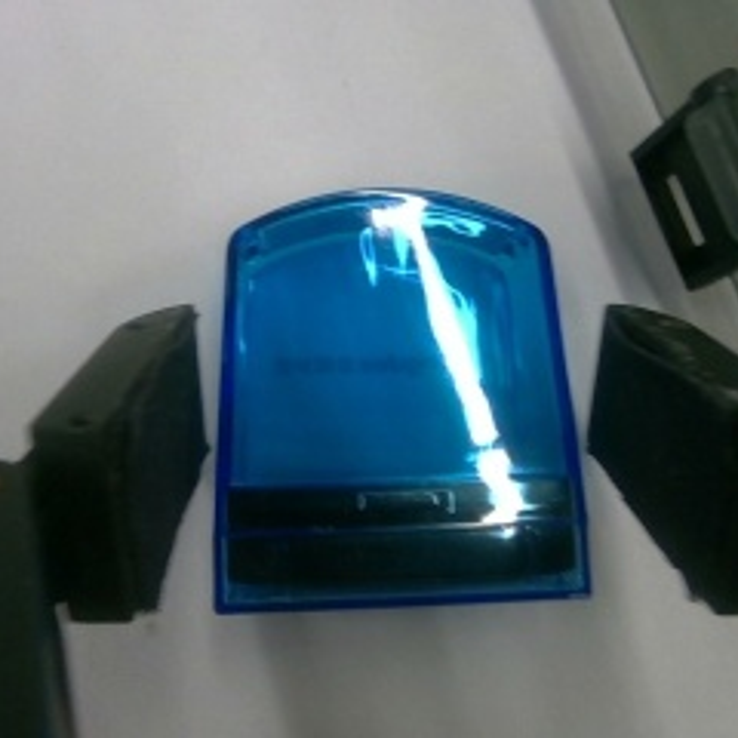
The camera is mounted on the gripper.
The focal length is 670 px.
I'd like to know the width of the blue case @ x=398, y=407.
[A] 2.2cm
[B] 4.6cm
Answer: B
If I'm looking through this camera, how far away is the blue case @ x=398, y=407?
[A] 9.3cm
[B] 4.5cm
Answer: A
